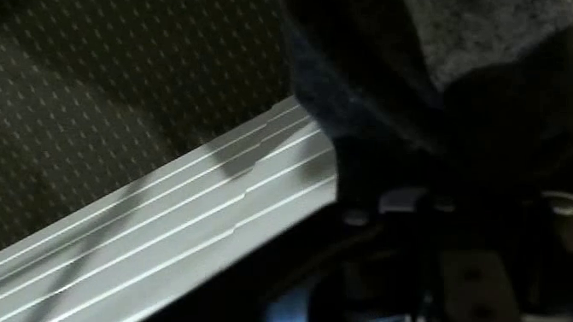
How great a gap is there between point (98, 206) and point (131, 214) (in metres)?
0.162

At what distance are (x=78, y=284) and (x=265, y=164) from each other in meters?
0.230

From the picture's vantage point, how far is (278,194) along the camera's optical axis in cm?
62.1

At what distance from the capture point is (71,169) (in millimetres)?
1230

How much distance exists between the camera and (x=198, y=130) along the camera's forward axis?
46.01 inches

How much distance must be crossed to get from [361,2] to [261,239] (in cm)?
41.7

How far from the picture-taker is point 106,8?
1.085 metres

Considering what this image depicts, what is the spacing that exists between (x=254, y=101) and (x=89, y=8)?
0.317 metres

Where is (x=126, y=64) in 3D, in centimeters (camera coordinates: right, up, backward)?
(-27.5, 17.0, -112.4)

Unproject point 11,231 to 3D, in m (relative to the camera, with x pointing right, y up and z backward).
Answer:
(-0.522, -0.132, -1.295)

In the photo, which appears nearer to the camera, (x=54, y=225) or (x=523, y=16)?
(x=523, y=16)

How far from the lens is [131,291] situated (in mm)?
600

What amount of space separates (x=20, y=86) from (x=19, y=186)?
0.657 feet

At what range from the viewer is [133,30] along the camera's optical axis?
109.7 cm

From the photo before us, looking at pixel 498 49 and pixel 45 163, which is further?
pixel 45 163

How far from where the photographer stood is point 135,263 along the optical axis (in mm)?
668

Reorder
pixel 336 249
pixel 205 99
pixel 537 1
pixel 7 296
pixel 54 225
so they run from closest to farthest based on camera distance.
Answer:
pixel 336 249
pixel 537 1
pixel 7 296
pixel 54 225
pixel 205 99

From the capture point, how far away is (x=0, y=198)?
1263 millimetres

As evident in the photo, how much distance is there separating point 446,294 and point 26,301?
2.414ft

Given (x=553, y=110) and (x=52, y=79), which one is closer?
(x=553, y=110)

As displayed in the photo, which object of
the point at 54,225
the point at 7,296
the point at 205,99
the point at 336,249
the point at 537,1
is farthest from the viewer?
the point at 205,99

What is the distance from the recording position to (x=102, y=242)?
0.806m

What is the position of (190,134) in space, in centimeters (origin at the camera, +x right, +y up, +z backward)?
(-17.3, 5.0, -117.3)
